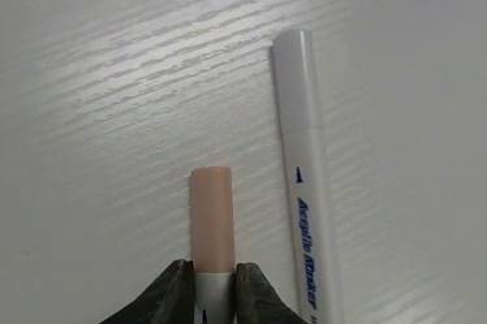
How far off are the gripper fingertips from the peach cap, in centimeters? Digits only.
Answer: 1.5
